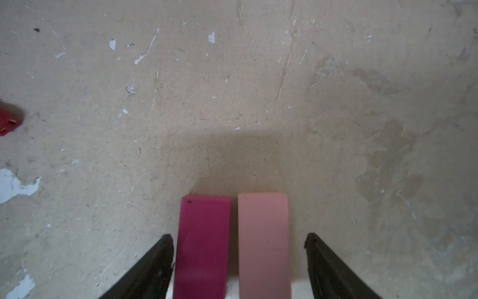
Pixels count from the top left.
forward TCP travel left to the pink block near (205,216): 0.2 inches
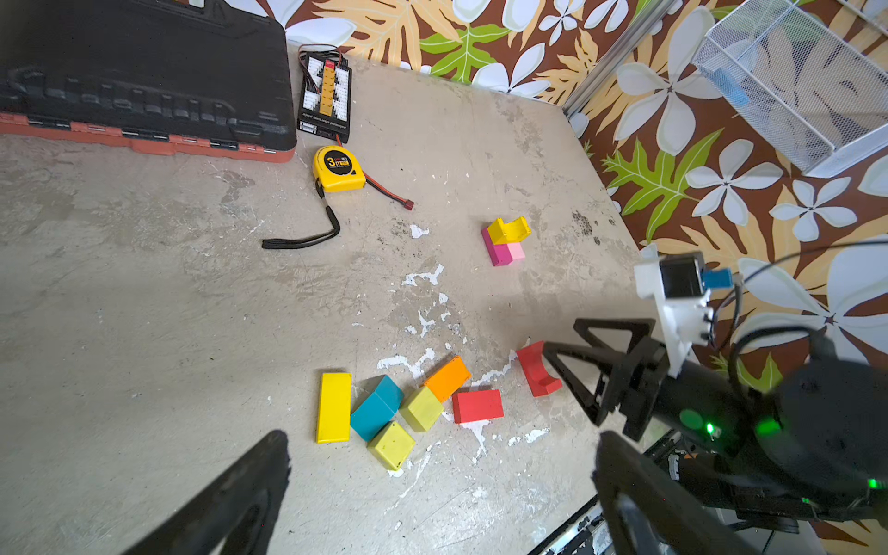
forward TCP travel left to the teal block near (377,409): 6.1 inches
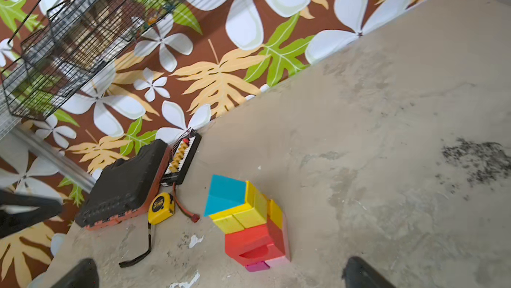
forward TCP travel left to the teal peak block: 6.0 inches
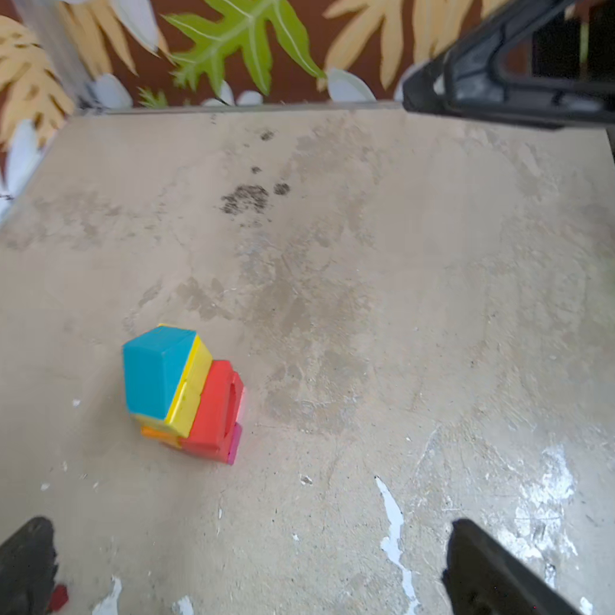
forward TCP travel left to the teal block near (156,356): 5.7 inches
